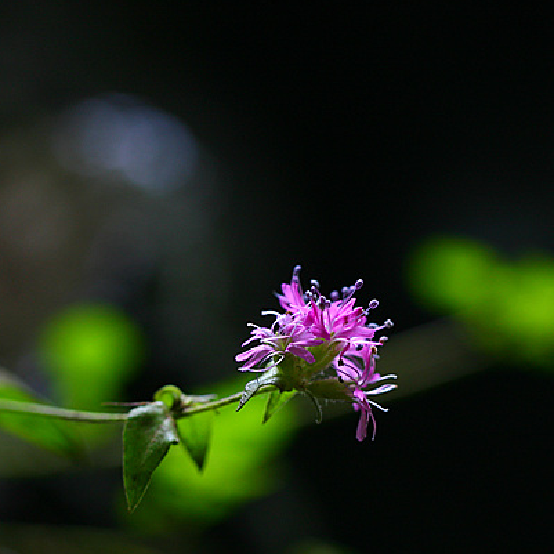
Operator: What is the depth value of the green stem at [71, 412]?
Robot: approx. 15.3 centimetres
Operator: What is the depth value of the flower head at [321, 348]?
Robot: approx. 13.9 centimetres
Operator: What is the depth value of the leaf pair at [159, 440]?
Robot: approx. 13.4 centimetres
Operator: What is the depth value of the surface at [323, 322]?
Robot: approx. 13.8 centimetres
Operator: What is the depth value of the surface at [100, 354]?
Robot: approx. 25.9 centimetres
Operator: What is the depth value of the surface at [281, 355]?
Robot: approx. 13.7 centimetres
